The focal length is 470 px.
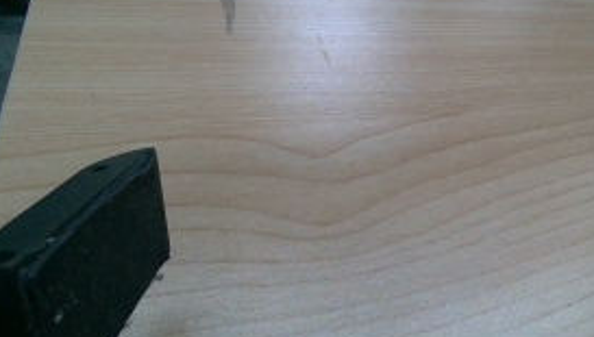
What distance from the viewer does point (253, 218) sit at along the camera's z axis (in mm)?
136

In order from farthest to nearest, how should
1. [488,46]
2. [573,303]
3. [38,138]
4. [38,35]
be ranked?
[488,46], [38,35], [38,138], [573,303]

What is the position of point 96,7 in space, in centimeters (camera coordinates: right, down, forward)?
(-7.6, -6.2, 19.0)

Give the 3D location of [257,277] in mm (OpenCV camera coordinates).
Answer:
(-10, 28, 125)

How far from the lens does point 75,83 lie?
0.163m

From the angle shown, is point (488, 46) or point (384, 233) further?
point (488, 46)

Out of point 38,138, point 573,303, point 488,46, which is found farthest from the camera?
point 488,46

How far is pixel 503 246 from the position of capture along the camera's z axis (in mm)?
135

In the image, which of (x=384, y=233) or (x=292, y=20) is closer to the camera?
(x=384, y=233)

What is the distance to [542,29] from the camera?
0.212 meters

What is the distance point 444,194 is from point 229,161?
0.068 m

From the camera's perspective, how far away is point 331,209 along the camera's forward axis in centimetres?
14.0

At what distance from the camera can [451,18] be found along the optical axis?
21.0 cm

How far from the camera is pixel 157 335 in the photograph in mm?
115

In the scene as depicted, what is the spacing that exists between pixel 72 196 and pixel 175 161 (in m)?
0.069

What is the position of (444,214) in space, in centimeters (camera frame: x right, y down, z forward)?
(4.6, 1.4, 14.1)

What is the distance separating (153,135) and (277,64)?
54 millimetres

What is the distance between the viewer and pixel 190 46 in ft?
0.592

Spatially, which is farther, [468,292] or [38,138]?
[38,138]

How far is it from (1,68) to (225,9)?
102.4cm

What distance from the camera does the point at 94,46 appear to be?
175mm

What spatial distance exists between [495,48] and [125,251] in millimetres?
176

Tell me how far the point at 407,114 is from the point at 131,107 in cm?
9.4
